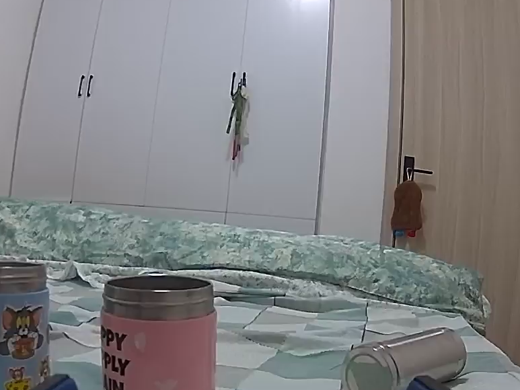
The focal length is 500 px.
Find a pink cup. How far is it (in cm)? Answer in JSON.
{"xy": [157, 361], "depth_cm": 30.7}
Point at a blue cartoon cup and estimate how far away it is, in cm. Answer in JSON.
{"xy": [1, 337], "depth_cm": 32.1}
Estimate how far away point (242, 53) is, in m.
2.320
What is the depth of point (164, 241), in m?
1.239
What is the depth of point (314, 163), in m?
2.273
